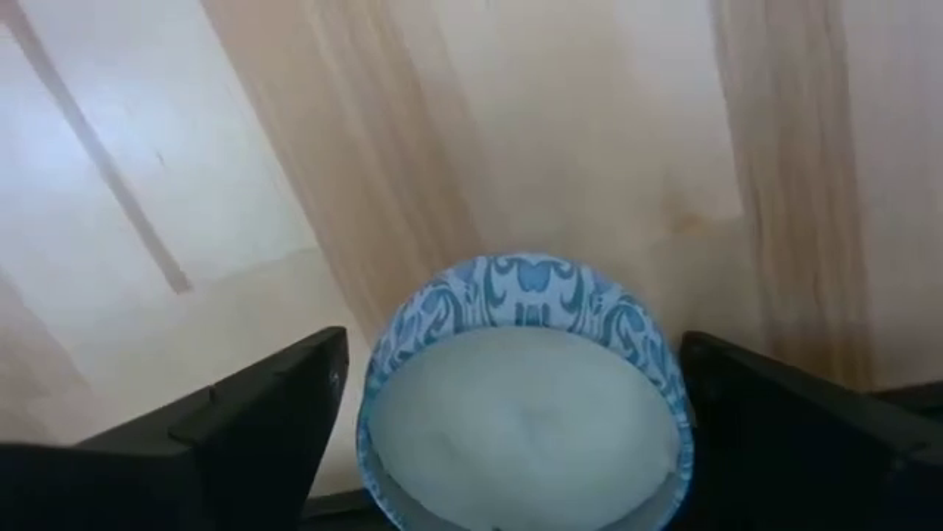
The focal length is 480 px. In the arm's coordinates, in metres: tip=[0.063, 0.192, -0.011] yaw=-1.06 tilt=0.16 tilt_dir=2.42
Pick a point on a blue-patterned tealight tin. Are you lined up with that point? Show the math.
Blue-patterned tealight tin: pixel (525, 398)
Spot straight below the gripper: (517, 348)
Offset right in the image ≈ 0.003 m
Offset up in the image ≈ -0.001 m
Image right, in the arm's axes = (cos(yaw), sin(yaw)) = (cos(-1.06), sin(-1.06)) = (0.489, -0.872)
Image up, in the arm's axes = (-sin(yaw), cos(yaw)) = (0.872, 0.489)
Move = offset right × image right + offset up × image up = 0.003 × (0.489, -0.872) + (-0.001) × (0.872, 0.489) = (0.001, -0.003) m
New position = tip + move = (0.063, 0.192) + (0.001, -0.003) = (0.064, 0.189) m
Distance to move = √(0.001² + (-0.003)²) = 0.003 m
Lined up (within 0.02 m)? 0.003 < 0.02, so yes
